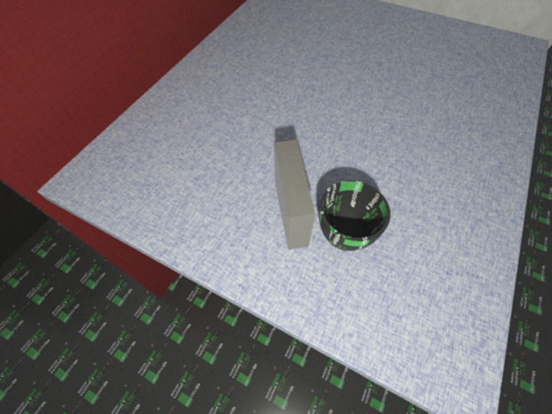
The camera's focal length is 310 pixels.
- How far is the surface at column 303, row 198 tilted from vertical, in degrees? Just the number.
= 90
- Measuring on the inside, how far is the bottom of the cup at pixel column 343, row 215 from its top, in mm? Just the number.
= 71
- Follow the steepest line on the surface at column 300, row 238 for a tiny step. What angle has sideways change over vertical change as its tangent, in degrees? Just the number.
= 0
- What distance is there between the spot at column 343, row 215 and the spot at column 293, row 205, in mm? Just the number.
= 138
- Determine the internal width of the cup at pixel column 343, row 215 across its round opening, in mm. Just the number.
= 88
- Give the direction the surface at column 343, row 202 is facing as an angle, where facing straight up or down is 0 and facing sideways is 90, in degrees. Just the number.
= 74
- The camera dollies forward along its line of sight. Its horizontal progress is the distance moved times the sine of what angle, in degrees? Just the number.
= 31
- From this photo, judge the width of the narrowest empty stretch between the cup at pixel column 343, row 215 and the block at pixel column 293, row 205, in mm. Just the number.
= 14
